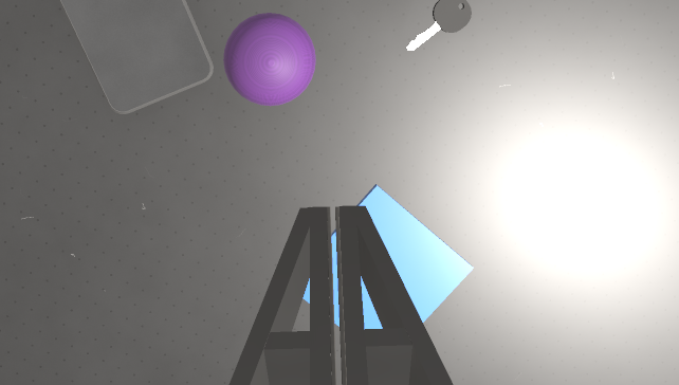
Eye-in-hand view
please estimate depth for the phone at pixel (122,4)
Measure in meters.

0.430 meters.

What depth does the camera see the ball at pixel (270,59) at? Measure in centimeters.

40.3 centimeters.

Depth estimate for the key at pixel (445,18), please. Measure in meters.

0.463 meters.

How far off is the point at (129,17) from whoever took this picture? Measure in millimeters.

433 millimeters.

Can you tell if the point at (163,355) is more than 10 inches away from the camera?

Yes.

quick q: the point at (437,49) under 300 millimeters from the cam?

No.

